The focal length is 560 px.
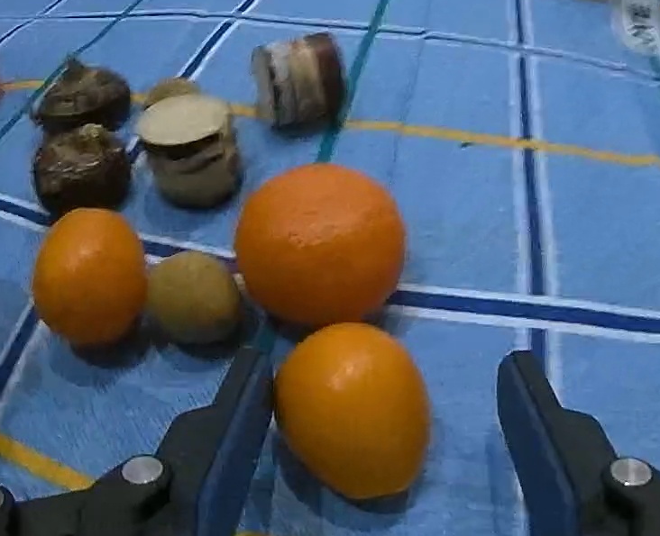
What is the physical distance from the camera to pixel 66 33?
28.6 centimetres

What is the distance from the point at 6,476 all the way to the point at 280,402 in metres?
0.083

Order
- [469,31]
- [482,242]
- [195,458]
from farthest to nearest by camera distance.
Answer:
[469,31] > [482,242] > [195,458]

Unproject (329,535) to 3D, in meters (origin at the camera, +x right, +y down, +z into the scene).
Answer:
(-0.001, 0.062, 0.118)

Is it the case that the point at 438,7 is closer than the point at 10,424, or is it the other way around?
the point at 10,424

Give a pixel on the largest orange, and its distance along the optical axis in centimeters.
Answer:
(318, 245), 13.7 centimeters

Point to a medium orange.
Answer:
[89,274]

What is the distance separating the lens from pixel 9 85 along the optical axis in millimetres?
252

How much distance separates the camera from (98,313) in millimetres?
137

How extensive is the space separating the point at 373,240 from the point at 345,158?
2.77 inches

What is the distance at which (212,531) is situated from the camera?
2.99 inches

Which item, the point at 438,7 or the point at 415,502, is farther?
the point at 438,7

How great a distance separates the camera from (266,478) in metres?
0.128

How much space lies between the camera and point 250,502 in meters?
0.124

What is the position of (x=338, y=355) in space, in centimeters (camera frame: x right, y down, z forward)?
(0.2, 1.9, 11.9)

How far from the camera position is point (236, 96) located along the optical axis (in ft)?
0.747

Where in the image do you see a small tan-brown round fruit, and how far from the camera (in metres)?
[194,296], 0.142 metres

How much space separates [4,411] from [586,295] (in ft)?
0.574

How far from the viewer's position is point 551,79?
0.230 meters
